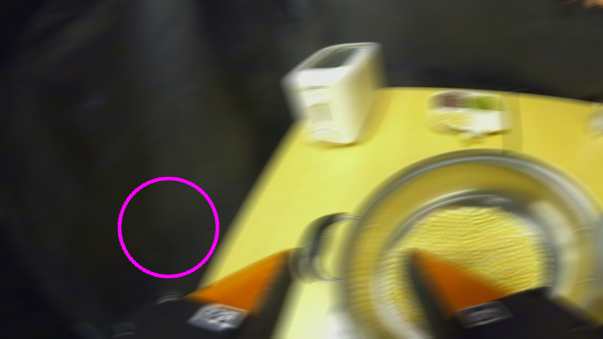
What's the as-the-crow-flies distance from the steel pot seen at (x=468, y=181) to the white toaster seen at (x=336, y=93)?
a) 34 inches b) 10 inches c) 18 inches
b
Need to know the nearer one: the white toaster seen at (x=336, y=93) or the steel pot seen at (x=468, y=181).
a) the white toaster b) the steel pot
b
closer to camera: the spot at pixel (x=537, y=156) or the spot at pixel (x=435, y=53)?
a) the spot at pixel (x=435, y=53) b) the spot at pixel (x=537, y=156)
b
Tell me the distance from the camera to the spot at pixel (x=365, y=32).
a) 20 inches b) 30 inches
a
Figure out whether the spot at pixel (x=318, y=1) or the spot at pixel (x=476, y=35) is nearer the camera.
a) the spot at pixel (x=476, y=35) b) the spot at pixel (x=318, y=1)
a
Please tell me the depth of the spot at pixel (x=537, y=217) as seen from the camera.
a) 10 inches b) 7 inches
b
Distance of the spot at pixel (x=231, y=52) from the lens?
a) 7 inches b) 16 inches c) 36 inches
b
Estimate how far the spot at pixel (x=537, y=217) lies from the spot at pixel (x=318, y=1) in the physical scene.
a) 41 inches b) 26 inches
b
